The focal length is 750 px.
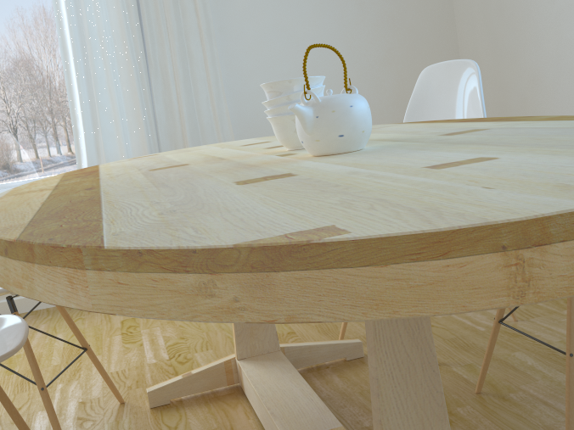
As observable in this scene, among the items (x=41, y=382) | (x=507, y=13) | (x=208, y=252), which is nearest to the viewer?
(x=208, y=252)

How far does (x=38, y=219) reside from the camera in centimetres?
104

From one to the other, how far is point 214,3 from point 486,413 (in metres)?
2.64

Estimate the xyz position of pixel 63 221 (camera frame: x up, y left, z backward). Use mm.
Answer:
(-8, 285, -969)

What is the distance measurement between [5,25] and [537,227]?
11.9 ft

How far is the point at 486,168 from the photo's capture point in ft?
2.88

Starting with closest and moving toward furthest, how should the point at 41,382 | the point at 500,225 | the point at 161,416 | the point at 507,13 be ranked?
the point at 500,225, the point at 41,382, the point at 161,416, the point at 507,13

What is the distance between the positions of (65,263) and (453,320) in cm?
207

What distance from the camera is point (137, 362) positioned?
8.92 ft

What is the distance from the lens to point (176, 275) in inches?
26.1

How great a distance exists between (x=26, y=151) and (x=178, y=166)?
2317mm

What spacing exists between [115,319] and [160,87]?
3.79 feet

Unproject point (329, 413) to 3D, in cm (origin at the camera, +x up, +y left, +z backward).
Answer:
(-47, -10, -181)

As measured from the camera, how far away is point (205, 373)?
2.30m

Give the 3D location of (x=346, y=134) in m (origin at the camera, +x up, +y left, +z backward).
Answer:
(0.15, -0.11, -1.37)

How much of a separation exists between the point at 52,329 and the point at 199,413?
1413mm

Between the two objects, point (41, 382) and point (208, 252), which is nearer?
point (208, 252)

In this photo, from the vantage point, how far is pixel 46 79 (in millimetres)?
3753

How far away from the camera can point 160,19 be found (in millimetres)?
3681

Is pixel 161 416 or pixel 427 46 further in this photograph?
pixel 427 46

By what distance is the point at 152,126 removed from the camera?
3.69 metres

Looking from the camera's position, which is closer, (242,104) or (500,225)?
(500,225)

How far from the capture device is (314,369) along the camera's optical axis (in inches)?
93.8
